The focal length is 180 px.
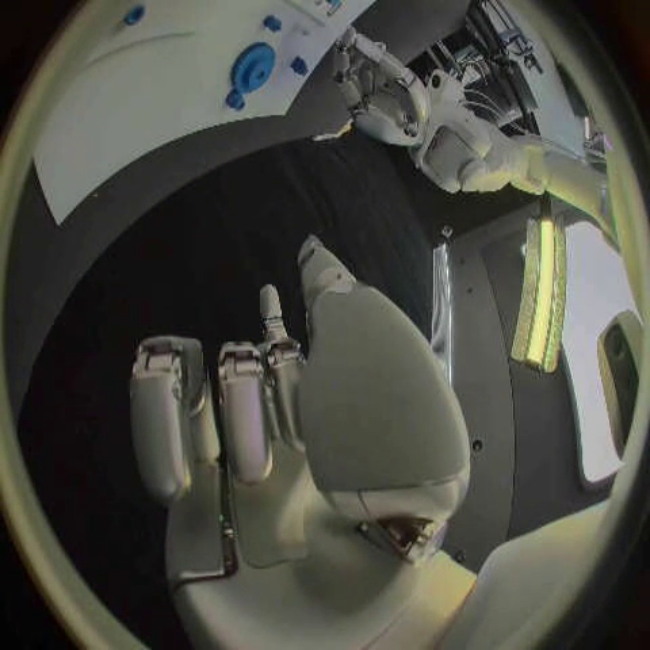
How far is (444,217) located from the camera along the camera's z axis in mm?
1771

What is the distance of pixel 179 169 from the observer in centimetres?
19.4

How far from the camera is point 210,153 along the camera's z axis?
0.227 meters
